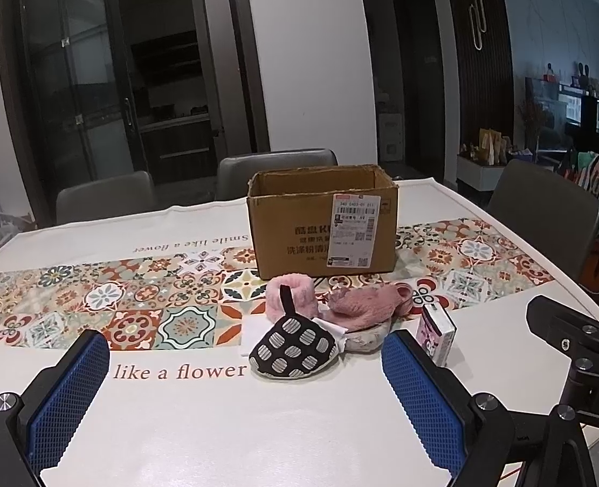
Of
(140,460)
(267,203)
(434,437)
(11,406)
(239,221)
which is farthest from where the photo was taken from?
(239,221)

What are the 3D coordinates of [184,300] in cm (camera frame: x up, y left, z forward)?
(-9.5, 18.8, 51.9)

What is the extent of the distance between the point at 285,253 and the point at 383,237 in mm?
160

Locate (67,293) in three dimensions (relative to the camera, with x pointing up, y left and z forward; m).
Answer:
(-0.105, 0.459, 0.540)

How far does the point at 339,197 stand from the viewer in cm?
48.8

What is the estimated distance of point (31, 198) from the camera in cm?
156.7

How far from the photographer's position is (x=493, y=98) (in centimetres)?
239.6

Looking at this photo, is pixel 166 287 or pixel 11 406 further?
pixel 166 287

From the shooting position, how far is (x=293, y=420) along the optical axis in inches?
12.54

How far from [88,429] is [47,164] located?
2.000m

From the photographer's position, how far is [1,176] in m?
1.448

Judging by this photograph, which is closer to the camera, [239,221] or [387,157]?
[239,221]

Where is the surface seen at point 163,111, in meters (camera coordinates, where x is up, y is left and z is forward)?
(1.588, 1.581, 3.483)

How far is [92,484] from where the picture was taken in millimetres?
224

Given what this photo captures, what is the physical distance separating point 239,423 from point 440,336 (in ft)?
0.766

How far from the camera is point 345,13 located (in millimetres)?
1393

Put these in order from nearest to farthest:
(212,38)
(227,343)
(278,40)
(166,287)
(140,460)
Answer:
(140,460) < (227,343) < (166,287) < (278,40) < (212,38)

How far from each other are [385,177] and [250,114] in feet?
4.189

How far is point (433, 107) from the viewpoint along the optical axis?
9.605 ft

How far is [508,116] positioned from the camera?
2480mm

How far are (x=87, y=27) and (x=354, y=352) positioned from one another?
2035 millimetres

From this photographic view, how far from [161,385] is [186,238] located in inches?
16.86

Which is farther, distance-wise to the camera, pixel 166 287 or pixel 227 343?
pixel 166 287
